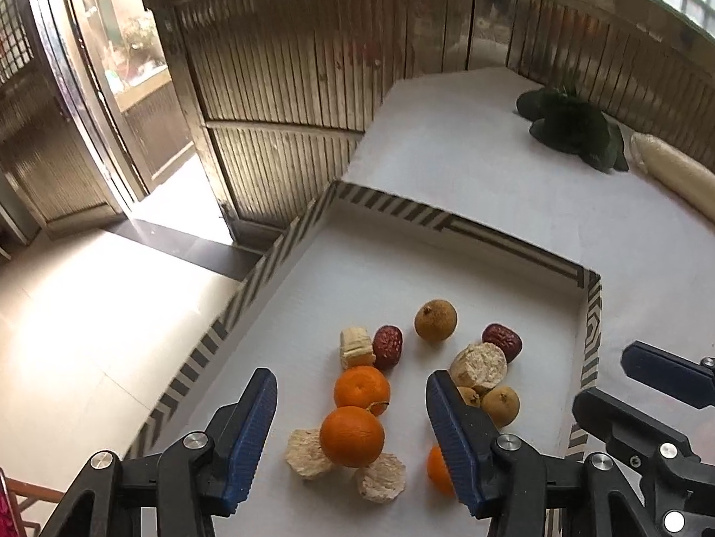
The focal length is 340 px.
[INFO] estimated width of the brown fruit near (x=436, y=317) (centimeters): 2.5
[INFO] greater camera distance (the orange near (x=352, y=435), the brown fruit near (x=436, y=317)): brown fruit
